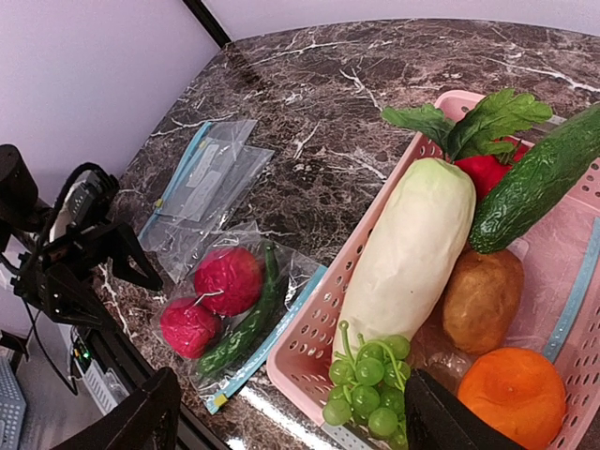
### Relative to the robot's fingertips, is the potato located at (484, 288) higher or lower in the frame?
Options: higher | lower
higher

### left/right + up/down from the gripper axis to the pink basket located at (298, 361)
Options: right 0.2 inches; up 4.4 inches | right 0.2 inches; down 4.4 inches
right 0.2 inches; down 4.4 inches

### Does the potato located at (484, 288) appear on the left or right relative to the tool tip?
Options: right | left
right

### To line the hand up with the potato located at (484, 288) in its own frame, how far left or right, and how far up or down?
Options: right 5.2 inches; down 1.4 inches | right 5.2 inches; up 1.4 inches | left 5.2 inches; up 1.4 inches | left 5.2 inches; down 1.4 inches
right 5.2 inches; down 1.4 inches

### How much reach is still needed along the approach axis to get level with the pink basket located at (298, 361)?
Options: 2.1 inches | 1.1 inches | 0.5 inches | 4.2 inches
4.2 inches

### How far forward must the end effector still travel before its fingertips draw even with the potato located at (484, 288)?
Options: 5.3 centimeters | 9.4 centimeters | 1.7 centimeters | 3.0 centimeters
9.4 centimeters

